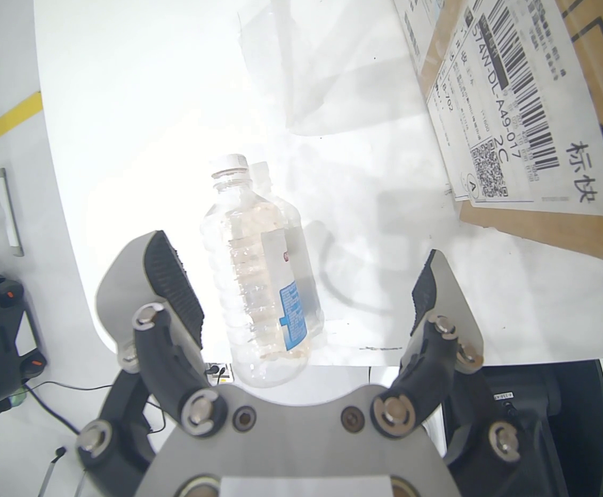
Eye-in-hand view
**Question:** Give the depth of the point at (84, 278) relative to the camera.
(a) 8.6 centimeters (b) 59.3 centimeters (c) 16.4 centimeters (d) 31.2 centimeters
**Answer:** (d) 31.2 centimeters

**Question:** Give the depth of the point at (554, 173) relative to the camera.
(a) 4.3 centimeters (b) 24.1 centimeters (c) 13.6 centimeters (d) 7.7 centimeters
**Answer:** (d) 7.7 centimeters

**Question:** Give the depth of the point at (515, 274) relative to the camera.
(a) 18.9 centimeters (b) 8.9 centimeters
**Answer:** (a) 18.9 centimeters

**Question:** Give the depth of the point at (489, 299) relative to the camera.
(a) 19.7 centimeters (b) 33.7 centimeters (c) 98.6 centimeters (d) 57.6 centimeters
**Answer:** (a) 19.7 centimeters

